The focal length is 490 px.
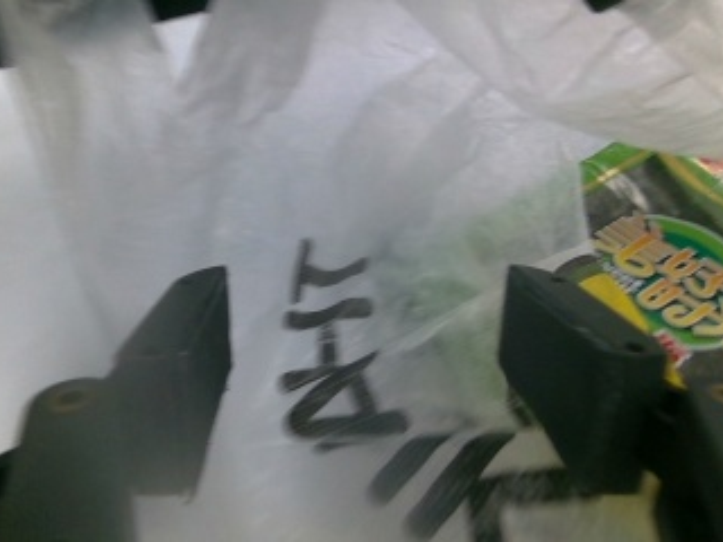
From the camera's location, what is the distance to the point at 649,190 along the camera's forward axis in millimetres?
190

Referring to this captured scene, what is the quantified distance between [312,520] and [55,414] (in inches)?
4.02

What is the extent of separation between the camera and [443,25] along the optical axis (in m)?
0.271

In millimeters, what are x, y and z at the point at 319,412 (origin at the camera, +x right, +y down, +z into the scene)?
(-14, 46, 160)

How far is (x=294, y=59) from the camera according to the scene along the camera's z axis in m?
0.256

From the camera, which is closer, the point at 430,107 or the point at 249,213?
the point at 249,213

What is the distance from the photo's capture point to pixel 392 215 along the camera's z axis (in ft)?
0.680

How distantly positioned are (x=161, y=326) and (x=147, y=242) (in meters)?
0.141

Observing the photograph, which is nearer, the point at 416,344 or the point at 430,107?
the point at 416,344

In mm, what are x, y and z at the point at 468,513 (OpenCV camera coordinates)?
(29, 67, 137)

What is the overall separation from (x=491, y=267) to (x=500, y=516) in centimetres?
8.8

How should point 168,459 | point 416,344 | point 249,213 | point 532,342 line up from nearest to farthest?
point 168,459
point 532,342
point 416,344
point 249,213

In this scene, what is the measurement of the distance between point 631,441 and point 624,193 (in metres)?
0.143

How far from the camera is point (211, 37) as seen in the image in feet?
0.873

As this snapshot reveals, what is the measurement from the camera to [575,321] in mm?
80

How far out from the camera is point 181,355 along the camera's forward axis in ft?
0.220

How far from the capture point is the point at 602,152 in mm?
206

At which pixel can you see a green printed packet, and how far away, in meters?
[703,265], 0.171 meters
